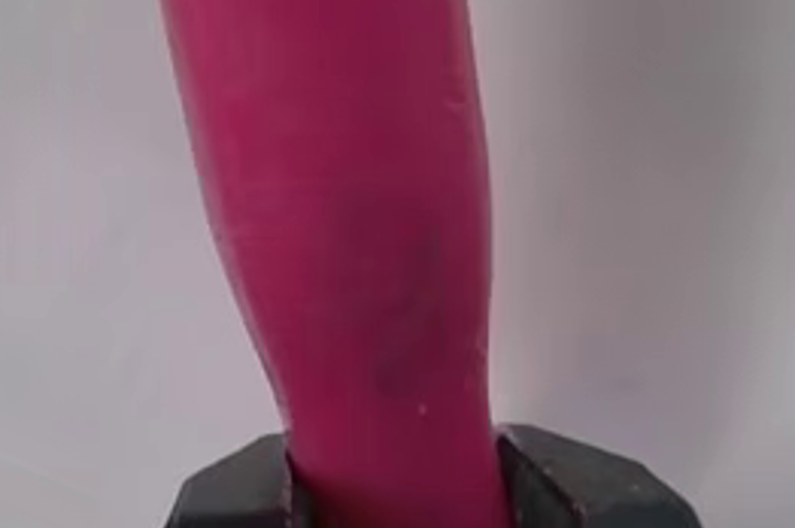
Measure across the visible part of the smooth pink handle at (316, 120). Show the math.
Actual size ≈ 2.0 cm
Edge pixels: (194, 141), (478, 94)
Size in the image = √((478 - 194)² + (141 - 94)²) = 288 px
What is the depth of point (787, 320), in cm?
11.9
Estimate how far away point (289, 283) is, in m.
0.081
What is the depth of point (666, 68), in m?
0.120
